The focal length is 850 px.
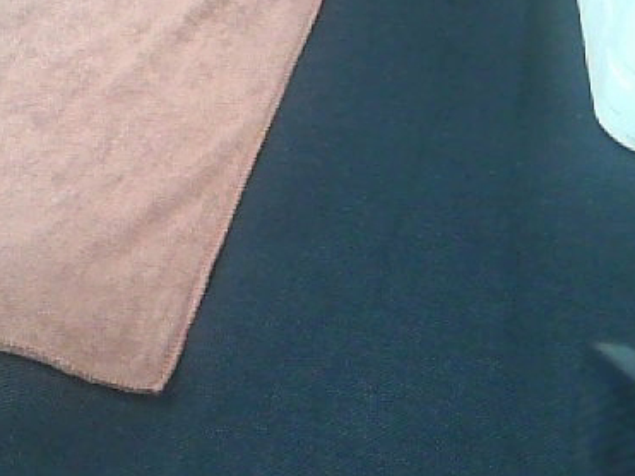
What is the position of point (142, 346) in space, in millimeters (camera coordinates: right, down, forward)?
(-75, 46, 365)

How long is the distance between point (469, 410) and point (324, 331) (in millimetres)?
68

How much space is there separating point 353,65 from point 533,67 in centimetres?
9.8

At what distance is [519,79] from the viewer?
0.468 m

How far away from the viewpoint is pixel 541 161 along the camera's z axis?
436 mm

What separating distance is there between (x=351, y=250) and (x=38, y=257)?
143mm

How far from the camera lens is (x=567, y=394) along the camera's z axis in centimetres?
36.6

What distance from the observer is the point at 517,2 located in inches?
19.83

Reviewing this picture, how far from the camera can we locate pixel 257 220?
40.6 centimetres

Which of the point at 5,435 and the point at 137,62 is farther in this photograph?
the point at 137,62

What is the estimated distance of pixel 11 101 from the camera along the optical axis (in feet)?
1.430

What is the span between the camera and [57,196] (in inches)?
15.95

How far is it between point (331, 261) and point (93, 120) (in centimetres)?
14.5

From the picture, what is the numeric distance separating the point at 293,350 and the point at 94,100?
175 millimetres

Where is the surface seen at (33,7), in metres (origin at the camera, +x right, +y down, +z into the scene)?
(-0.162, -0.131, 0.475)

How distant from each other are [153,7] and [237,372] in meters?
0.231

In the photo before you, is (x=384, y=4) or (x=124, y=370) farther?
(x=384, y=4)

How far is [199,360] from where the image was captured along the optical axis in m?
0.364

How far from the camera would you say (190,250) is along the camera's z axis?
394 millimetres

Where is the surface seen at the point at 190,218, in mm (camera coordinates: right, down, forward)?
(-60, -9, 404)

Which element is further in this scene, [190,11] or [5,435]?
[190,11]
